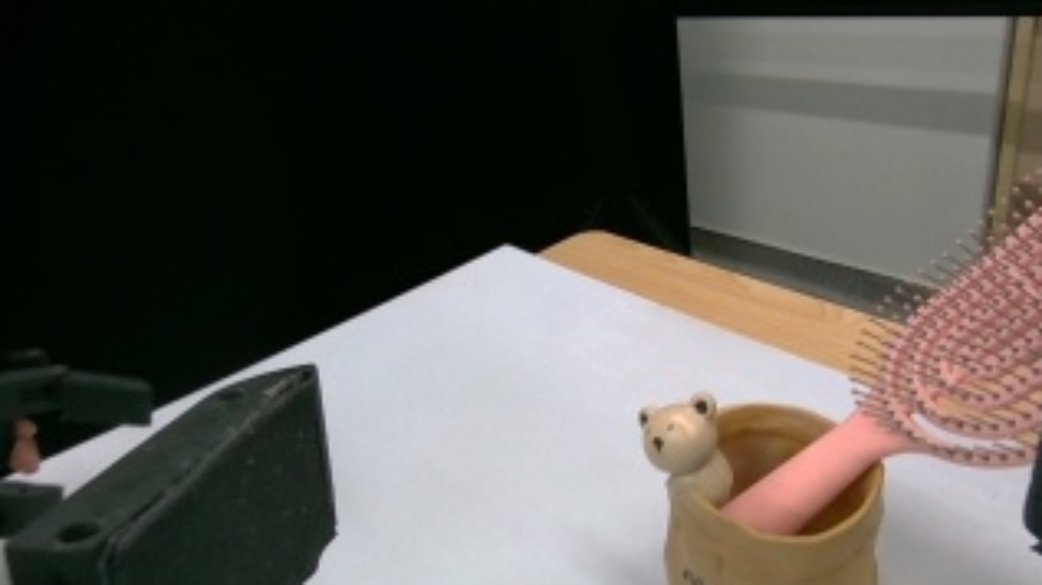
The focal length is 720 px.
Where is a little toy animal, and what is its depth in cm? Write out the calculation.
Position in the image: (685, 455)
Edges: (675, 405), (695, 491)
Apparent size = sqrt((695 - 675)^2 + (491 - 405)^2) = 88 px
Real size: about 3.1 cm
Depth = focal length * real size / apparent size = 720 * 3.1 / 88 = 25.4 cm
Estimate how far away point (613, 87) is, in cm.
153.7
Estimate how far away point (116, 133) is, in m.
1.073
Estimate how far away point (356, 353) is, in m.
0.539
